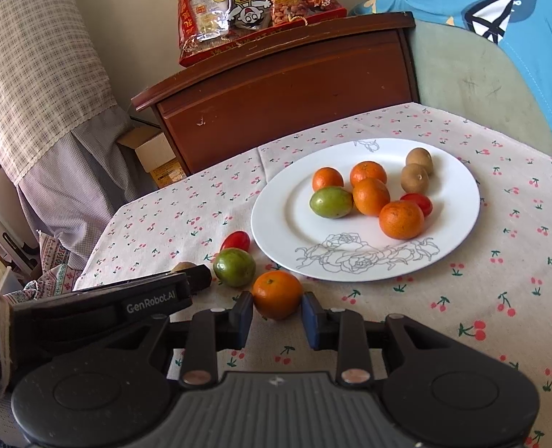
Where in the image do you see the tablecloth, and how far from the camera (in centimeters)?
(496, 317), 10.7 centimeters

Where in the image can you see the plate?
(457, 223)

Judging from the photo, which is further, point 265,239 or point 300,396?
point 265,239

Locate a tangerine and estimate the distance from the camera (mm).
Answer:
[277, 295], 136 mm

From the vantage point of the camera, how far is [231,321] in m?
0.099

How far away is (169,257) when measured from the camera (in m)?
0.267

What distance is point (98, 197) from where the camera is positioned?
1.653 feet

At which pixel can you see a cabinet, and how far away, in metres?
[279, 93], 0.397 metres

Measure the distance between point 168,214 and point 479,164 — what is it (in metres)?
0.381

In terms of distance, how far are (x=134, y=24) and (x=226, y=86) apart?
582 millimetres

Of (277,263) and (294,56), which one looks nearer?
(277,263)

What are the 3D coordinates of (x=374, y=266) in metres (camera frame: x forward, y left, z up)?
(0.158, -0.061, -0.026)

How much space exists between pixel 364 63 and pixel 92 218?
2.067 ft

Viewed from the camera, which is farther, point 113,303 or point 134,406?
point 113,303

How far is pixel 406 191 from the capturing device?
206 millimetres

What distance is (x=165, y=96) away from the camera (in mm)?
377

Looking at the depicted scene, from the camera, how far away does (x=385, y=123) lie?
1.160ft

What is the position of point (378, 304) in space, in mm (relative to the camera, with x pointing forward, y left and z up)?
(149, -62, -48)

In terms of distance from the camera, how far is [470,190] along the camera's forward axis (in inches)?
6.90

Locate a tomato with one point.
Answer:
(236, 241)

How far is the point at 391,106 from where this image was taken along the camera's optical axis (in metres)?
0.402

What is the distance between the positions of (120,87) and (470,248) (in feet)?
3.167
